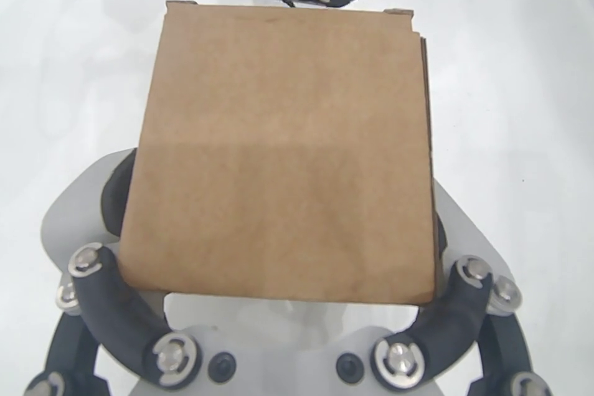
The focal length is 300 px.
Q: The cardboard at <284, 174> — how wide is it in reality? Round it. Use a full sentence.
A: To fit around the cardboard at <284, 174>, the fingers should spread 8 centimeters.
